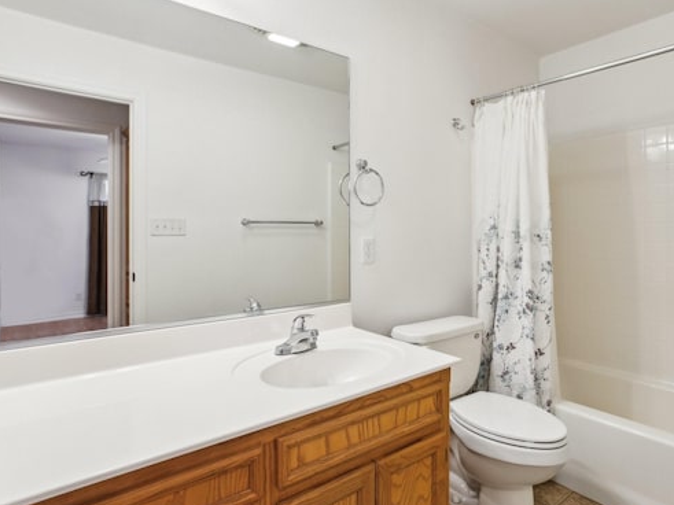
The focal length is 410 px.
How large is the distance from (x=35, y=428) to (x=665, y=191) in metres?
2.79

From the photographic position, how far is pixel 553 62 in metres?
2.55

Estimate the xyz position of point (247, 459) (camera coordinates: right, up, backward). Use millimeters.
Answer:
(-180, -425, -870)

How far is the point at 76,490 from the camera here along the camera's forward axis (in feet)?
2.34

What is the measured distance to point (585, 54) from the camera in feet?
7.89

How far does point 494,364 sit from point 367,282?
780 millimetres

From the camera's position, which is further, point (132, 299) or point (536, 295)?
point (536, 295)

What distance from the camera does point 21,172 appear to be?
1.14m

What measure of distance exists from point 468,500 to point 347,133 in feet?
5.39

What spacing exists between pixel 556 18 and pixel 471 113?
0.71 m

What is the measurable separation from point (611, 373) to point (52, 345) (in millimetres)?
2652

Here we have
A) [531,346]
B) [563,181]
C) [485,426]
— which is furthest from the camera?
[563,181]

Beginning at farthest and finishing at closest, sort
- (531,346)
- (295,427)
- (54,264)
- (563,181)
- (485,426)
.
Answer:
(563,181), (531,346), (485,426), (54,264), (295,427)

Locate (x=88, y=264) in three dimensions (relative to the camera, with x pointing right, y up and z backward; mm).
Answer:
(-716, -33, -1259)

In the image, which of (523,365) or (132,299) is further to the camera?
(523,365)

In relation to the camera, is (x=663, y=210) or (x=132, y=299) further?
(x=663, y=210)

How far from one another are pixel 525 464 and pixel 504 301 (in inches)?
30.0

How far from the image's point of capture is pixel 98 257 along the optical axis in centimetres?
127

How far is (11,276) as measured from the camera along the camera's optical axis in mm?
1140

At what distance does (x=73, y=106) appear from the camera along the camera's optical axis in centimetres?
121

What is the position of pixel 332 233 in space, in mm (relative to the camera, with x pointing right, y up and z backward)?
(-11, 77, -1700)

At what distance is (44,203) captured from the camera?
1.17m

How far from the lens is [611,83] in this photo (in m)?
2.31
